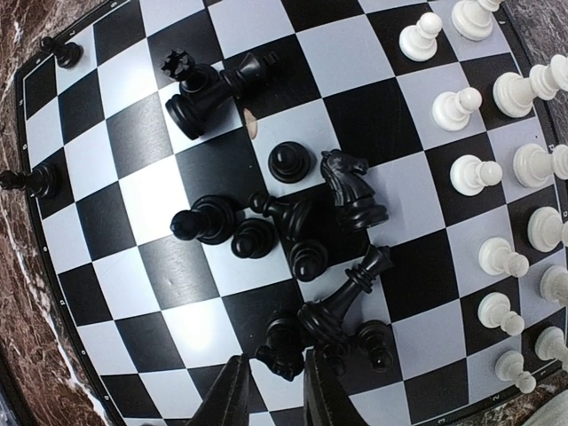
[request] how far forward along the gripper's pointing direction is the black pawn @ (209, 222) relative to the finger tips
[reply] 3.2 cm
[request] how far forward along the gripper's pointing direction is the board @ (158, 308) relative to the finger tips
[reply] 3.5 cm
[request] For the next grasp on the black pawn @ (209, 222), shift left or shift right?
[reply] Left
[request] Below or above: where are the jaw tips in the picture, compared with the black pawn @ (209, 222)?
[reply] Below
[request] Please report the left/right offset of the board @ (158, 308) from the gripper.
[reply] 5.5 cm to the left
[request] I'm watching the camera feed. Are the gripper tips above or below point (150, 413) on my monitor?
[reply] Above
